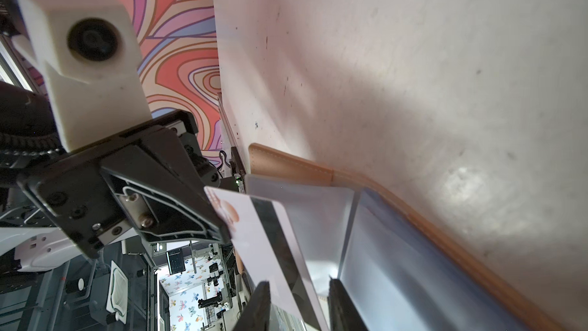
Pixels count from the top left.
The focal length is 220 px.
(1) Across and up/down, how far is the white credit card near <256, 217> from where the TCP is pointing? Measure in inches. Roughly is fine.
Solution: 1 inch to the left; 1 inch up.
